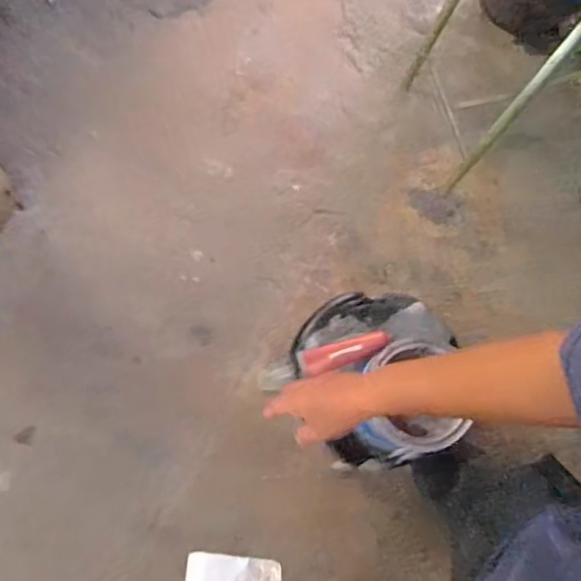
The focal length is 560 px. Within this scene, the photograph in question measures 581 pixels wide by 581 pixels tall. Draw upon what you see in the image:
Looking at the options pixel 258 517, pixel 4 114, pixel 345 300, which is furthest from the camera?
pixel 4 114

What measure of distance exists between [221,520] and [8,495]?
0.561 meters

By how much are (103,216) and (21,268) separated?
10.05 inches

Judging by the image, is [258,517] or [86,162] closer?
[258,517]

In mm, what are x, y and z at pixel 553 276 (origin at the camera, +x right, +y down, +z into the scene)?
(735, -40, 1573)

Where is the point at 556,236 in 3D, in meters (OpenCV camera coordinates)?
(0.749, -0.152, 1.586)

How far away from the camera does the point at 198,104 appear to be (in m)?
1.690

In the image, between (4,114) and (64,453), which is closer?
(64,453)

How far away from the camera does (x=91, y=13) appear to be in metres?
1.733

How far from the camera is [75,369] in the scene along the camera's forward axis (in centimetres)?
146.2

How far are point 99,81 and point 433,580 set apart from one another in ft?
5.439

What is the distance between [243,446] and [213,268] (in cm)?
48.8

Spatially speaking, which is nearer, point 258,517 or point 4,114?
point 258,517

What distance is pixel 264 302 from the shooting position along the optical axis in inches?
60.89

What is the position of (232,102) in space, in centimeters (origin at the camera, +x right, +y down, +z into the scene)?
(-17.4, -56.1, 167.8)

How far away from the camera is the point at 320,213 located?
1.559 metres

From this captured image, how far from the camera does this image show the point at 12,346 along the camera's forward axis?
1.433 metres

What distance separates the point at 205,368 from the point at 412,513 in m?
0.639

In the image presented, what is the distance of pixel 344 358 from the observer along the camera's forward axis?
1.026 metres

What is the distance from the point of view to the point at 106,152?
5.479ft

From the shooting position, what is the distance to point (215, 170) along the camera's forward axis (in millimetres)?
1615

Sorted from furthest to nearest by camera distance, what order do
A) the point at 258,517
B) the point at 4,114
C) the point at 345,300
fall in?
the point at 4,114
the point at 258,517
the point at 345,300

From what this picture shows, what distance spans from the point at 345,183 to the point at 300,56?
441 mm
